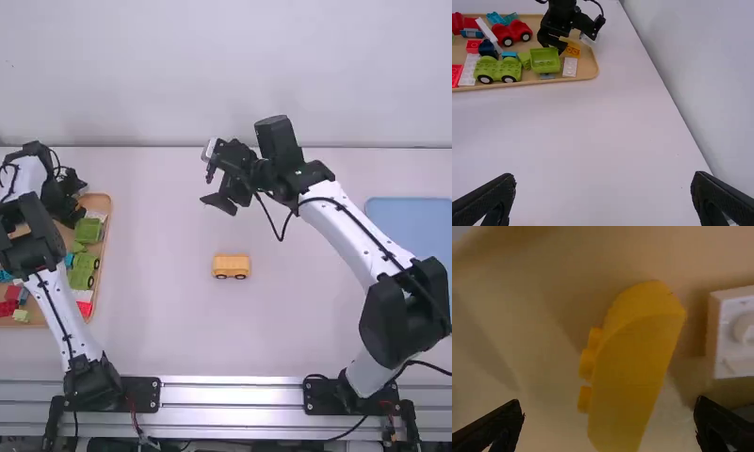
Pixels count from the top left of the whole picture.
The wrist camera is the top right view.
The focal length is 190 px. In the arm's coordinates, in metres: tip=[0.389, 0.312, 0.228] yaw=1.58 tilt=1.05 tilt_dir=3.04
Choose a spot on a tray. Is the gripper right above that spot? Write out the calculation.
Tray: pixel (591, 69)
Going straight down, the gripper lands at: (575, 220)
Gap right in the image: about 0.013 m
Gap up in the image: about 0.350 m
Image right, in the arm's axes = (cos(yaw), sin(yaw)) = (cos(1.58), sin(1.58)) = (-0.009, 1.000)
Image up, in the arm's axes = (-sin(yaw), cos(yaw)) = (-1.000, -0.009)
Move = gap right * image right + gap up * image up = 0.013 * (-0.009, 1.000) + 0.350 * (-1.000, -0.009) = (-0.350, 0.010) m
Goal = tip + move = (0.389, 0.312) + (-0.350, 0.010) = (0.039, 0.322) m
Distance to move = sqrt((-0.350)^2 + 0.010^2) = 0.350 m
Lined up (within 0.02 m)? 0.350 >= 0.02, so no
